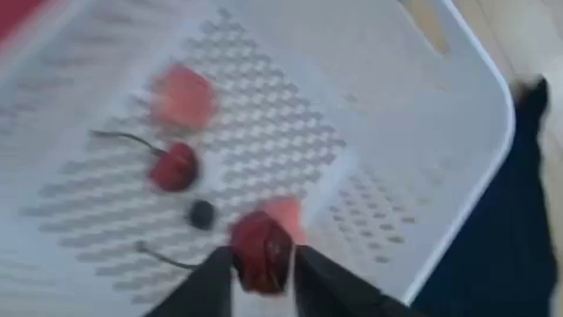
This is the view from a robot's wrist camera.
Suppose the white tub @ (462, 109) gets bumped leftward in the photo. Does that move it toward the centre? Answer: Yes.
In a per-half count of items, which half's total, right or left, does the white tub @ (462, 109) add to? Answer: Right.
